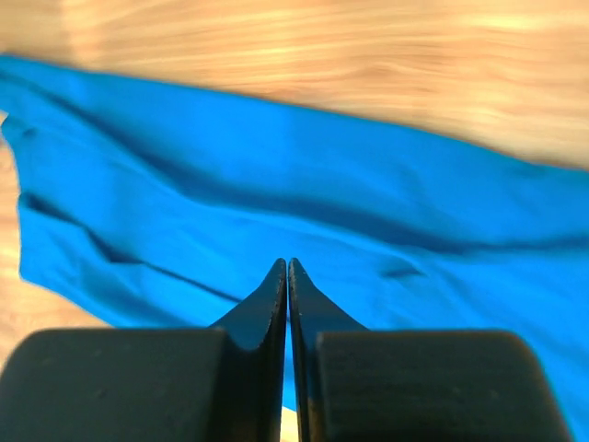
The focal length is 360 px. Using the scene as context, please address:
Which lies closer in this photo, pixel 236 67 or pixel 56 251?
pixel 236 67

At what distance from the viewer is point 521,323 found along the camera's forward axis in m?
0.207

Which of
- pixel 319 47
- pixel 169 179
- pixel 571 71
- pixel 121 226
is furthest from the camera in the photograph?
pixel 121 226

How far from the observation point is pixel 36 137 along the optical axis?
342 mm

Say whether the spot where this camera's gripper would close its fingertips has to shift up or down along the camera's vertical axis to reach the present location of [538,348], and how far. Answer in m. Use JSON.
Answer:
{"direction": "down", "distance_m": 0.056}

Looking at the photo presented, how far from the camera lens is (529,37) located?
0.181m

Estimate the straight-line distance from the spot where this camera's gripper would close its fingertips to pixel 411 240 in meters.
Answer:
0.111

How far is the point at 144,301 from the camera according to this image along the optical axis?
349mm

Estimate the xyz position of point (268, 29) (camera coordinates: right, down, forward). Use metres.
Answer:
(-0.014, -0.124, 0.230)

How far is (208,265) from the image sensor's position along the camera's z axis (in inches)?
12.02

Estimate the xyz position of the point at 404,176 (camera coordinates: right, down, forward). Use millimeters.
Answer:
(70, -26, 218)

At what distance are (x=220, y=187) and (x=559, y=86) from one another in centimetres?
22.0

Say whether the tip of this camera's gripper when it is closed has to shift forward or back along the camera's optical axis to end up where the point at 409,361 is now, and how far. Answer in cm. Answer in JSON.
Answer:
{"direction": "back", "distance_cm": 11.6}

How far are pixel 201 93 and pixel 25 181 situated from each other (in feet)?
0.800

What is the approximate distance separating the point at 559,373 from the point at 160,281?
308 millimetres

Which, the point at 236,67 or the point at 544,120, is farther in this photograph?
the point at 236,67

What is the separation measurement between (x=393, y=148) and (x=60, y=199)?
0.326 meters

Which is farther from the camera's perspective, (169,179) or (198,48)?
(169,179)

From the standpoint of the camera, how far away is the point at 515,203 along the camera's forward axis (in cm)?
19.5

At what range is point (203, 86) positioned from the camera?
259mm

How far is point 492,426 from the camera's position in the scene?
0.029 meters

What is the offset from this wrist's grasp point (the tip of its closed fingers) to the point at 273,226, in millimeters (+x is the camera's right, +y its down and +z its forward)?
(-12, -15, 120)

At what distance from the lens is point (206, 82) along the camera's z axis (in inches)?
10.16

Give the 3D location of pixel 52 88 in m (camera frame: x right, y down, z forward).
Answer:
(-0.210, -0.116, 0.311)

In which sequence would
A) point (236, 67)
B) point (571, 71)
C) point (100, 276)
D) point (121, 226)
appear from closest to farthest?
1. point (571, 71)
2. point (236, 67)
3. point (121, 226)
4. point (100, 276)

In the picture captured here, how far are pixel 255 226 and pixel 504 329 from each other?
0.178 metres

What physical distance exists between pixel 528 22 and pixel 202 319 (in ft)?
1.030
